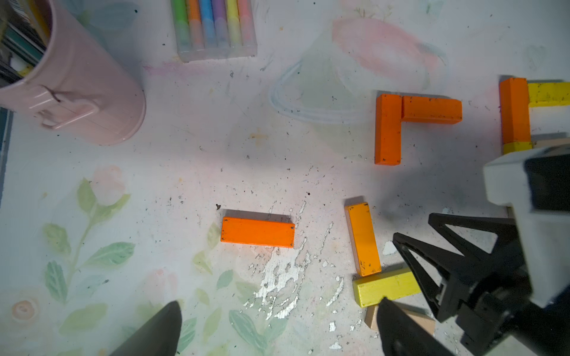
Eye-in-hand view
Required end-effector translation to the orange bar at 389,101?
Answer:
15.0 cm right; 6.6 cm up; 23.0 cm forward.
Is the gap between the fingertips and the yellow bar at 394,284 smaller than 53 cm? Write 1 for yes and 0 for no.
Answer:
1
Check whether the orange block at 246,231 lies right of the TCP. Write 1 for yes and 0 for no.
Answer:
0
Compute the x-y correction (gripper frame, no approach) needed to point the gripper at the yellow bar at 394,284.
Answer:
15.2 cm right; 13.3 cm down.
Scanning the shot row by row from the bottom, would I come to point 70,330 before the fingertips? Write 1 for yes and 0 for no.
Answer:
1.
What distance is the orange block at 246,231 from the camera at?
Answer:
24.4 cm.
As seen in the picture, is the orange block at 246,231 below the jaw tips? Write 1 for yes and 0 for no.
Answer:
0.
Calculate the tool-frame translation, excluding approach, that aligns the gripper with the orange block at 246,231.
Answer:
3.9 cm left; 6.4 cm down.
